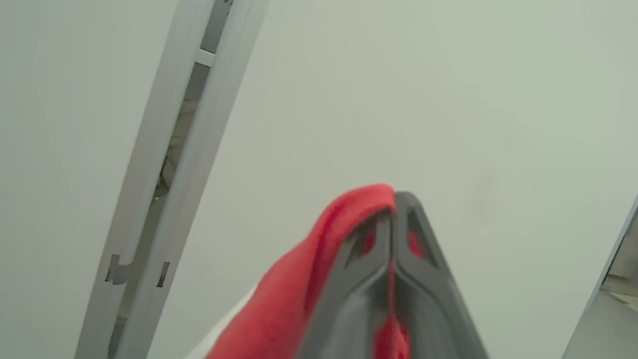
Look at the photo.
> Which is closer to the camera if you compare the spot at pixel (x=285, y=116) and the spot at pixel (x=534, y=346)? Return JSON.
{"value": "spot at pixel (x=285, y=116)"}
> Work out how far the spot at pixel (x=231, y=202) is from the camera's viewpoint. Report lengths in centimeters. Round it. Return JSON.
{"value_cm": 58}
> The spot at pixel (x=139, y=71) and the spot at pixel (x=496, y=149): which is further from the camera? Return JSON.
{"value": "spot at pixel (x=496, y=149)"}
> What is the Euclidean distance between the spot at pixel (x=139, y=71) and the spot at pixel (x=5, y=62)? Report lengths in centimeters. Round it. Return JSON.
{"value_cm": 12}
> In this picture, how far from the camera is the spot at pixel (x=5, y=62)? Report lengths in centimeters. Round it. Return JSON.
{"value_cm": 45}
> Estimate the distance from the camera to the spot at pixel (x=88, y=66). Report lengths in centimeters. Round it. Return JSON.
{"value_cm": 48}
